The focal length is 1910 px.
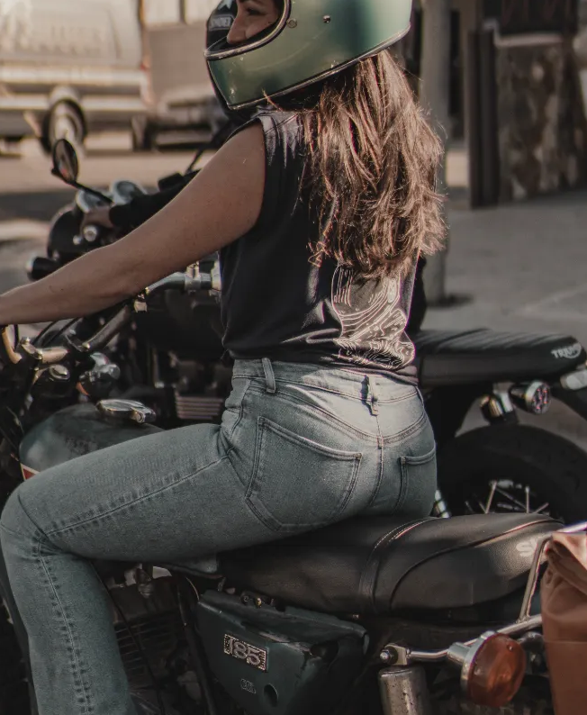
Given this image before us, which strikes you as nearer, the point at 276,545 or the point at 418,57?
the point at 276,545

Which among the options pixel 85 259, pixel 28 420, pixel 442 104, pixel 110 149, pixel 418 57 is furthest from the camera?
pixel 110 149

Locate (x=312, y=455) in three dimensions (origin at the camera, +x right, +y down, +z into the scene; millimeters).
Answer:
(32, 162, 3160)

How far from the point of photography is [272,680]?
124 inches

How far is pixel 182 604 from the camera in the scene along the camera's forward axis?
3.49m

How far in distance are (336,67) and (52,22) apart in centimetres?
2039

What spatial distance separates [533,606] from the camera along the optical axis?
2953 mm

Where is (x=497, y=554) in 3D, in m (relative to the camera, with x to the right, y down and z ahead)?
(0.32, 0.31, 2.97)

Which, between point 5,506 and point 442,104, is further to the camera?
point 442,104

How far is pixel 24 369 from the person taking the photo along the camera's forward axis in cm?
359

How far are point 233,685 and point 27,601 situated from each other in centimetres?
42

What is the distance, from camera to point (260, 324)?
3197mm

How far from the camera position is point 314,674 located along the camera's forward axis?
10.1ft

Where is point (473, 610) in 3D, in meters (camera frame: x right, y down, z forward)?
(0.28, 0.40, 2.98)

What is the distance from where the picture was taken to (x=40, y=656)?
3.41 meters

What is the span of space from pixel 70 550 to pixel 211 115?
21616 mm

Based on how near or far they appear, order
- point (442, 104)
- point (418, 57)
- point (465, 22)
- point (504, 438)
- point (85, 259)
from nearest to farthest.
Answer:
point (85, 259) → point (504, 438) → point (442, 104) → point (418, 57) → point (465, 22)

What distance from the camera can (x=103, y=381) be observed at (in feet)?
12.2

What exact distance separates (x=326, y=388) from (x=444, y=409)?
2.16 metres

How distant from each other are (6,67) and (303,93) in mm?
19844

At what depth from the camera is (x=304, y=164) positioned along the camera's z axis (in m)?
3.12

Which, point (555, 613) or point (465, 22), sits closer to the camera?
point (555, 613)

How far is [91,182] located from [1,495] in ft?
48.8
